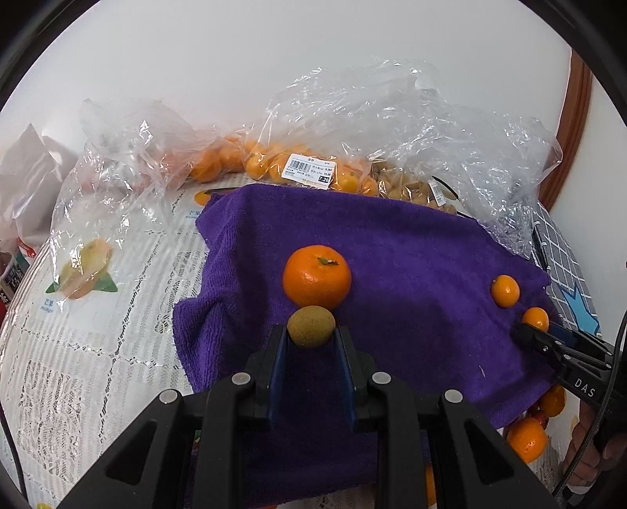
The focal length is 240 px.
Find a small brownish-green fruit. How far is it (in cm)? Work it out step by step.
Pixel: (310, 326)
Edges: (302, 308), (321, 346)
Size in the image = √((321 − 302)² + (346 − 308)²) = 42 px
Actual size ≈ 2.1 cm
Distance from the camera = focal length × actual size ÷ size in the image = 240 × 2.1 ÷ 42 = 12.0 cm
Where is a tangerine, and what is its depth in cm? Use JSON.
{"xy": [316, 275], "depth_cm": 13.7}
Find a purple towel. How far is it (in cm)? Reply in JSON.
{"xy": [412, 251], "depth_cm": 22.5}
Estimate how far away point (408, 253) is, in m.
0.22
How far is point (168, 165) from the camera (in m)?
0.19
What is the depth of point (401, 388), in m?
0.07
